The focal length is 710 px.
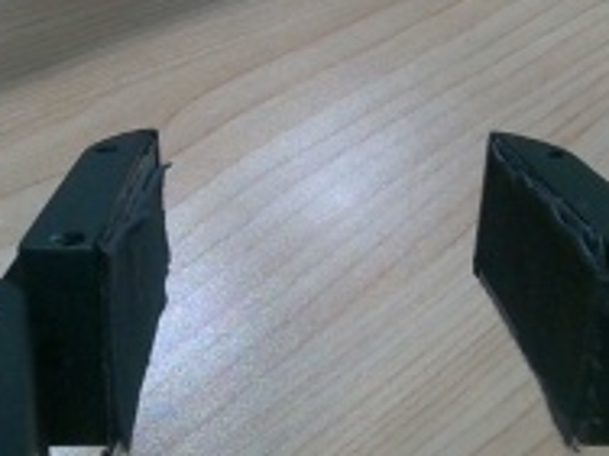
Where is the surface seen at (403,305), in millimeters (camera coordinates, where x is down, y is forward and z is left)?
(20, 180, -25)

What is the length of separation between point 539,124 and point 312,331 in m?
0.112

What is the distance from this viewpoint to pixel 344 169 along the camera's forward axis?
7.76 inches

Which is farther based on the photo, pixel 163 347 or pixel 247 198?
pixel 247 198

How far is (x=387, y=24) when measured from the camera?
234mm

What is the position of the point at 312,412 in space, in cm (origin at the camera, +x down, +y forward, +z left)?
(4.1, 15.9, -0.2)

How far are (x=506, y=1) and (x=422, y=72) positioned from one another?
0.196ft

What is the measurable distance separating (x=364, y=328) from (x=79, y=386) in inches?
3.97

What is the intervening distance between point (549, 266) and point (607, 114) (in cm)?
17.3

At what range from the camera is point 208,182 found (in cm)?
18.2

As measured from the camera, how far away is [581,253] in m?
0.082

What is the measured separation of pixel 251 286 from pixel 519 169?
0.086 meters

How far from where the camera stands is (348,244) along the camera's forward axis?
0.607 feet

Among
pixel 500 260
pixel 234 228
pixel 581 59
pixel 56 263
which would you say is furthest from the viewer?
pixel 581 59

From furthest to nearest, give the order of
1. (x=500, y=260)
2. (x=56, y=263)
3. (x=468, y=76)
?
(x=468, y=76) > (x=500, y=260) > (x=56, y=263)

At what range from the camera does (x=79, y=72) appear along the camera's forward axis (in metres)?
0.188

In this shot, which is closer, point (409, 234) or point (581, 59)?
point (409, 234)

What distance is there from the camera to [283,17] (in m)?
0.222

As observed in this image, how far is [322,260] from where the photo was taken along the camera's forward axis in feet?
0.591

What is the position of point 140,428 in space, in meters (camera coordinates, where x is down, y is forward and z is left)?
(0.042, 0.147, 0.034)

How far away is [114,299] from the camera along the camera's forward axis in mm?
81

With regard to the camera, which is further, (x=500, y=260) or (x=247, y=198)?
(x=247, y=198)
